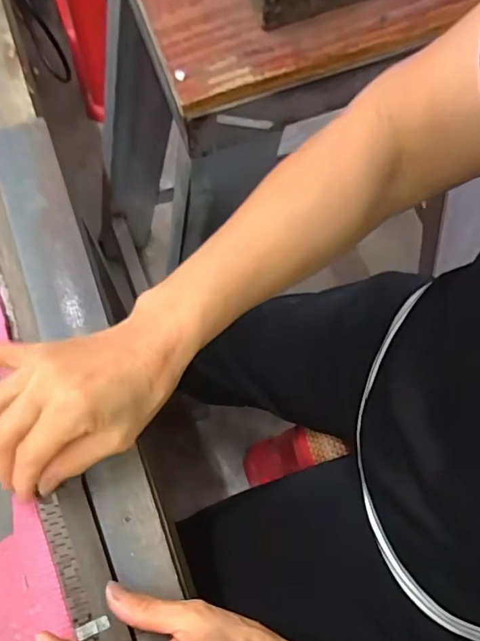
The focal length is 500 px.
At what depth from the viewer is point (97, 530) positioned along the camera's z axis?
0.993ft

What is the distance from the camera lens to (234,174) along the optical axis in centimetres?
60.5

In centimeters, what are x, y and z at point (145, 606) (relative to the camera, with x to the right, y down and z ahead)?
(-5.8, 17.3, 26.8)

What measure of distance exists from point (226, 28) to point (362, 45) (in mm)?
123

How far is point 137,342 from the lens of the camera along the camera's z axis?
30.2cm

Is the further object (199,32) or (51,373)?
(199,32)

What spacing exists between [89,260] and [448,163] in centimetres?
24.9

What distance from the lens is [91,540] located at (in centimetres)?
29.7

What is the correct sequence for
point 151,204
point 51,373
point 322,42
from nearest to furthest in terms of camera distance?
point 51,373 < point 322,42 < point 151,204

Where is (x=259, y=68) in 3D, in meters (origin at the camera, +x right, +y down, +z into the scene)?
(0.014, -0.206, 0.522)

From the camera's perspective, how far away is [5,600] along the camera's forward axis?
28.2 cm

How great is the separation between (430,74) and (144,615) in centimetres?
35.1

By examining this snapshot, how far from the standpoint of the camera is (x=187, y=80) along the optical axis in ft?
1.698

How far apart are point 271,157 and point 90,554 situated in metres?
0.458

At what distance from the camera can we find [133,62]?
31.33 inches

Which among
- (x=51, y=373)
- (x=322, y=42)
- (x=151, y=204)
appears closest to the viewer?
(x=51, y=373)

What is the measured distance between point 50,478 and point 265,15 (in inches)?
17.42

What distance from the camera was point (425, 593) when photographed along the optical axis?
15.86 inches

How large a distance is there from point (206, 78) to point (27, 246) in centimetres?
23.2

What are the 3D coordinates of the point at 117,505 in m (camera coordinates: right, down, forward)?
(-0.084, 0.129, 0.320)

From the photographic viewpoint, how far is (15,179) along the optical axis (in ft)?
1.369
